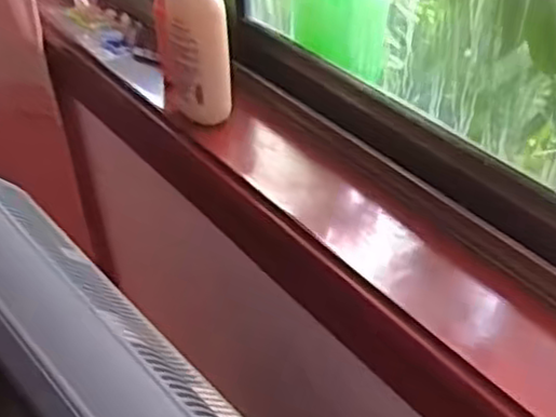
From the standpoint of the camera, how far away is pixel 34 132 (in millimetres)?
1165

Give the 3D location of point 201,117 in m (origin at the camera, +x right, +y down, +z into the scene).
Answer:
(-0.079, -0.095, 0.818)

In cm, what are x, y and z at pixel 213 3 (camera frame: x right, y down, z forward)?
(-6.1, -20.1, 77.4)

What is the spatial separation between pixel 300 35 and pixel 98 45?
0.952 ft

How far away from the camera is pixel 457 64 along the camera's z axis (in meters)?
0.68

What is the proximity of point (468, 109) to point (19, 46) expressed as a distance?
2.290ft

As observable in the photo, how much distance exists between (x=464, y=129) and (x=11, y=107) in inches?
28.17

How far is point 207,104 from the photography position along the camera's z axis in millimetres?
814

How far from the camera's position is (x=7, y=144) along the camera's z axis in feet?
3.81

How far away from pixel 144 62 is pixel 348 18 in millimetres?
301

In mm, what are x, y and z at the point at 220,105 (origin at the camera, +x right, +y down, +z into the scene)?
(-59, -108, 820)

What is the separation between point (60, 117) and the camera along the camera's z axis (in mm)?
1152

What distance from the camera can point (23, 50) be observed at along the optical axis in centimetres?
111.2

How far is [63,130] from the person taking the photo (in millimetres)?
1176

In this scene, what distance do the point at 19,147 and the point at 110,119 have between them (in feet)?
0.85

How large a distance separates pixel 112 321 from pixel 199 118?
0.48 metres

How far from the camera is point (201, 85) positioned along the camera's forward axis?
0.81 meters

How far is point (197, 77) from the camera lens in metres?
0.80
